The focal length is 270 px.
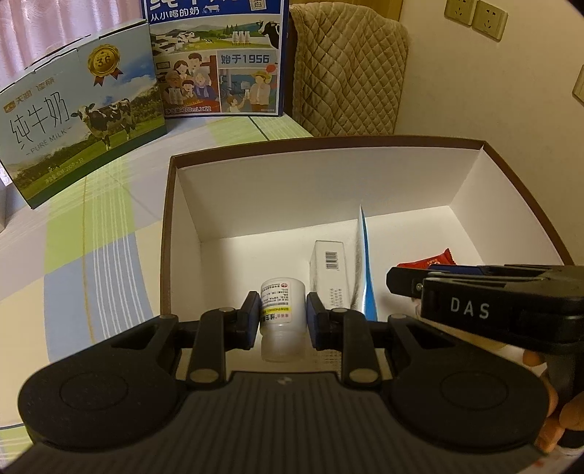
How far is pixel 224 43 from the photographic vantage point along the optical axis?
1.098 feet

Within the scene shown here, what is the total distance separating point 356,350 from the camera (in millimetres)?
73

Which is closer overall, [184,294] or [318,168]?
[184,294]

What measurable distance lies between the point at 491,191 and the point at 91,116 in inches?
21.22

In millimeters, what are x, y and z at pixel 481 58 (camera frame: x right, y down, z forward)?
(484, -429, 434)

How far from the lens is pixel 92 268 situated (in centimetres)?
25.6

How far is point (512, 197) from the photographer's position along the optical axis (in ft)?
0.739

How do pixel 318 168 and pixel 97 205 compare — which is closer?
pixel 318 168

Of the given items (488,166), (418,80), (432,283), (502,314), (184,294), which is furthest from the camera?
(418,80)

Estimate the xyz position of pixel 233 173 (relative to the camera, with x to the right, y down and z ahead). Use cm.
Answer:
(-4.3, -4.9, 22.1)

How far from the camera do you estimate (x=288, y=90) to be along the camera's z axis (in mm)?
517

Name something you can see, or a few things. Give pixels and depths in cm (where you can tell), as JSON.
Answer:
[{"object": "checked tablecloth", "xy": [91, 263], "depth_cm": 26.0}, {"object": "red snack packet", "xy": [427, 261]}, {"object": "small white pill bottle", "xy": [283, 304], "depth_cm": 13.8}, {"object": "blue hand-cream tube", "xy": [365, 269]}, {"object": "white barcode carton", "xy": [326, 269], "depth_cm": 23.0}]

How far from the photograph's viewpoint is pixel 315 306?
121 mm

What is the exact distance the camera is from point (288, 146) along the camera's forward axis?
215 millimetres

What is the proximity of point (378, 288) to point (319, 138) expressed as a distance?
0.159m

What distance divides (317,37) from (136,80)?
0.371 m

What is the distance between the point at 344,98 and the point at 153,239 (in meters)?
0.559

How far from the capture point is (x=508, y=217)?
235mm
